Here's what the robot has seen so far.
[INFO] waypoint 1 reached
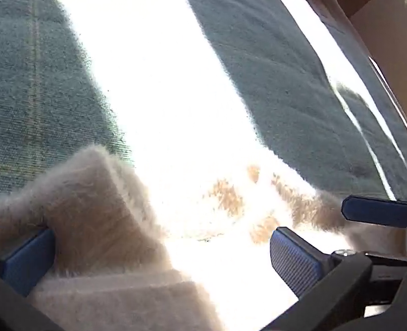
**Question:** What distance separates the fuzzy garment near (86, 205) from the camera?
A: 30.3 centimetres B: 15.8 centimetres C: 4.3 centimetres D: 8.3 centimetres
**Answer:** B

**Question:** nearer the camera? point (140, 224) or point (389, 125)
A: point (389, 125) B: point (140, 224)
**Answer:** B

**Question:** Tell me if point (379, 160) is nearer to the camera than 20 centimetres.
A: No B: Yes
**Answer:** A

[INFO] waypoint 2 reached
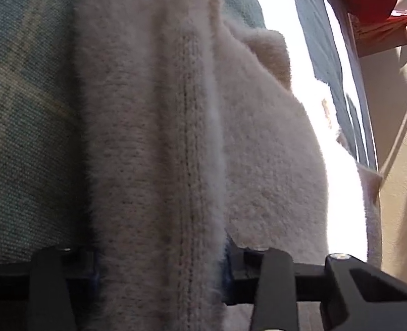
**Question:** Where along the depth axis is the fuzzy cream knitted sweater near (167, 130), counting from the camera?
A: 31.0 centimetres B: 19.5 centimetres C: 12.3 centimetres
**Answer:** C

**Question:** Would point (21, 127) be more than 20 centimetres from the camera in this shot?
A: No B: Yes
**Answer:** A

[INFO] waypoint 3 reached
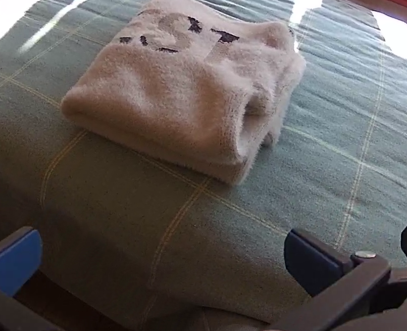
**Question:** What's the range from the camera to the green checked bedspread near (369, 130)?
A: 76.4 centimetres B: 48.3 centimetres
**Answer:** B

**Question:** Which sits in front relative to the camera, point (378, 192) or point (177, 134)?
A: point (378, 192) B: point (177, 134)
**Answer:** B

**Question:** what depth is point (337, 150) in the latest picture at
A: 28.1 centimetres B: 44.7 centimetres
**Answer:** B

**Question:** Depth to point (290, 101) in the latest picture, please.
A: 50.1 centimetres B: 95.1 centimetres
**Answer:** A

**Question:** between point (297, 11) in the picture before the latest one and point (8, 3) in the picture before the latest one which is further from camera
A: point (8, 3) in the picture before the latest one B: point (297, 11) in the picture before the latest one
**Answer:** B

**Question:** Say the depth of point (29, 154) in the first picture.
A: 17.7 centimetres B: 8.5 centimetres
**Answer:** A

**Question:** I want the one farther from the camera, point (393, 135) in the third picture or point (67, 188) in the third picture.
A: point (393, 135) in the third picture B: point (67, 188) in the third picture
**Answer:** A

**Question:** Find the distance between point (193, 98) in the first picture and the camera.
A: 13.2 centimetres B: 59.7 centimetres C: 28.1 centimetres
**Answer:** C

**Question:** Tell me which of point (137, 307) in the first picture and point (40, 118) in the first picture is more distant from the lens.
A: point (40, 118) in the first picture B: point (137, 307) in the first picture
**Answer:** A

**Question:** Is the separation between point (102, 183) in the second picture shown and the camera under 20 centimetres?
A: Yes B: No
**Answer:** A

